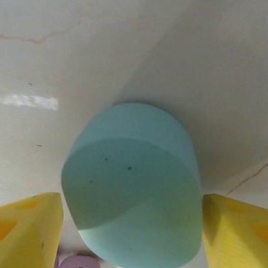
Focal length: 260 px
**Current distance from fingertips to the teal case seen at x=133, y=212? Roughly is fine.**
2 cm

